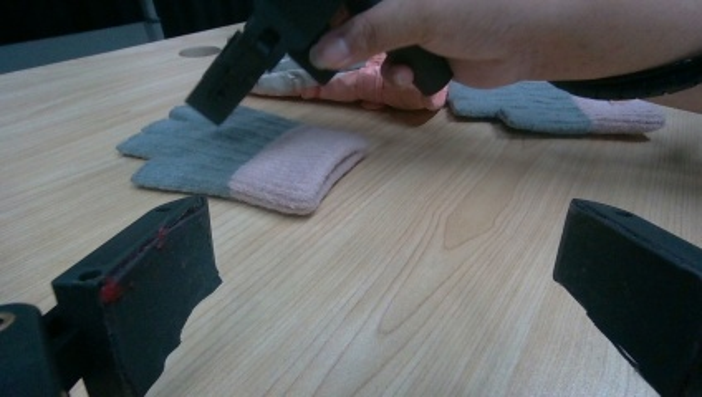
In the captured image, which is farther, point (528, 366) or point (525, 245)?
point (525, 245)

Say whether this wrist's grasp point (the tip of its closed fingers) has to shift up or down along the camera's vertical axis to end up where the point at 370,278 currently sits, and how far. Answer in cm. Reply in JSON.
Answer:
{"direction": "down", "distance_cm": 3.0}

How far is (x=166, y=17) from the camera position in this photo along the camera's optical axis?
1495mm

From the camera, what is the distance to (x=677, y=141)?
0.27m

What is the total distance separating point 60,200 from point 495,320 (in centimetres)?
23.7

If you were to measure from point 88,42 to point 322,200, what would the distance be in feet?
5.18

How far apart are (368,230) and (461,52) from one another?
109 millimetres

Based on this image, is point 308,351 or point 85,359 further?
point 308,351

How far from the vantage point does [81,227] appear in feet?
0.61

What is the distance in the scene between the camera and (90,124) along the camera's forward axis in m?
0.28

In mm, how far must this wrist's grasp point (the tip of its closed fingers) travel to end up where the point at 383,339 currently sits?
54

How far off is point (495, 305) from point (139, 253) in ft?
0.45

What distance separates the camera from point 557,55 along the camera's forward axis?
0.19 m

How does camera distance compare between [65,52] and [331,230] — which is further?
[65,52]

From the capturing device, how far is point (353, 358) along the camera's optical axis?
131 millimetres

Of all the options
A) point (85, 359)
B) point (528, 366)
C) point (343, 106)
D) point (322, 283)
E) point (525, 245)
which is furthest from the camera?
point (343, 106)

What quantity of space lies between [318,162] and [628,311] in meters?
0.17

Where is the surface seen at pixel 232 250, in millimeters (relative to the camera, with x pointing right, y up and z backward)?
(-57, -26, -174)

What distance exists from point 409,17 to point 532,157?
13.3 centimetres

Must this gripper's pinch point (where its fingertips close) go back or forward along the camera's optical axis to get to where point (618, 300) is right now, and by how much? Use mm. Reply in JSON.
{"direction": "back", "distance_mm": 38}

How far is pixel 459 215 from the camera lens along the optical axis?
0.645ft

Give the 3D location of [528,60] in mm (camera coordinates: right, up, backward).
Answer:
(98, 75, -194)

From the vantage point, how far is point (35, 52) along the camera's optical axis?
1.23m

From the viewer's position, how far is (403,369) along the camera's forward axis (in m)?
0.13

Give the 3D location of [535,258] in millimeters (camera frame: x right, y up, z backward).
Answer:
(90, -29, -172)

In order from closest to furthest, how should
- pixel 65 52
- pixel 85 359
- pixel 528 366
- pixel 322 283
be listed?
pixel 85 359, pixel 528 366, pixel 322 283, pixel 65 52

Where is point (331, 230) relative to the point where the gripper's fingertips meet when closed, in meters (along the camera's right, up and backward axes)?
(-0.020, -0.010, -0.074)
